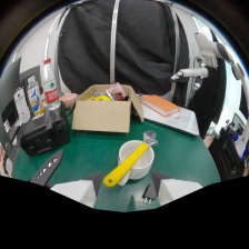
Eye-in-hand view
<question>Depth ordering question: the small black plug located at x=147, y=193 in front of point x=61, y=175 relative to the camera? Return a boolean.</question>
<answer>True</answer>
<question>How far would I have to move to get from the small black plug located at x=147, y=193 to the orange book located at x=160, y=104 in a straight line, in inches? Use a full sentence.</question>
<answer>The small black plug located at x=147, y=193 and the orange book located at x=160, y=104 are 19.0 in apart.</answer>
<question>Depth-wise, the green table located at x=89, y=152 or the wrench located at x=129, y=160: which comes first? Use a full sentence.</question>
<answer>Measured from the camera, the closer of the green table located at x=89, y=152 and the wrench located at x=129, y=160 is the wrench.</answer>
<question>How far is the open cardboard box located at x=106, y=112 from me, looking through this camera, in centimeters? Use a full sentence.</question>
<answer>The distance from the camera to the open cardboard box located at x=106, y=112 is 37.0 cm.</answer>
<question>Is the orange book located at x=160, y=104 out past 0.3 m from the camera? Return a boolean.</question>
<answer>True</answer>
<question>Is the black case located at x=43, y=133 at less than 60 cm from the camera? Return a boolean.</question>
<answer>True</answer>
